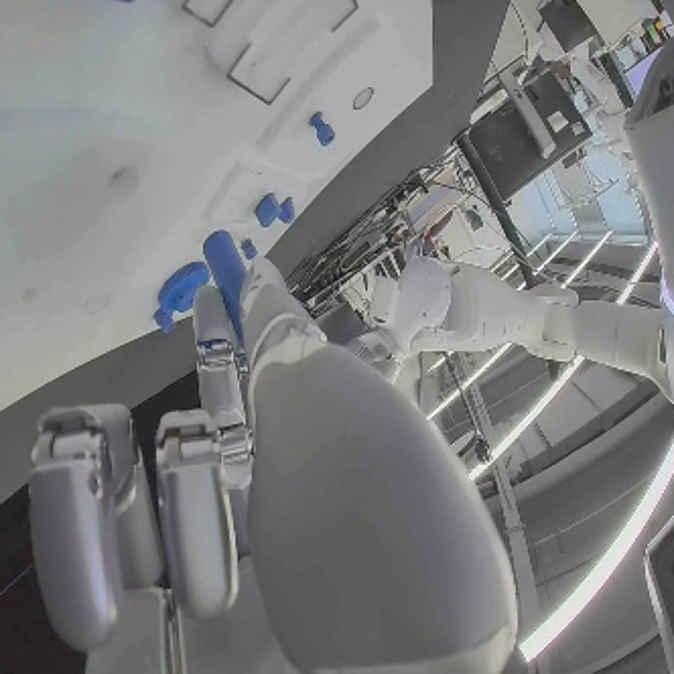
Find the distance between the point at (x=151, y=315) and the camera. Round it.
Around 27 centimetres.

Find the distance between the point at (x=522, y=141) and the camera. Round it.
Around 101 centimetres.

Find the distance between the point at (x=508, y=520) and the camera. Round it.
Around 209 centimetres.

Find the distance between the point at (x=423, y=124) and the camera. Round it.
Around 38 centimetres.

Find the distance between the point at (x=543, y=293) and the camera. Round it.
Around 45 centimetres.

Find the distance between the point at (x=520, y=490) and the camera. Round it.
Around 252 centimetres.

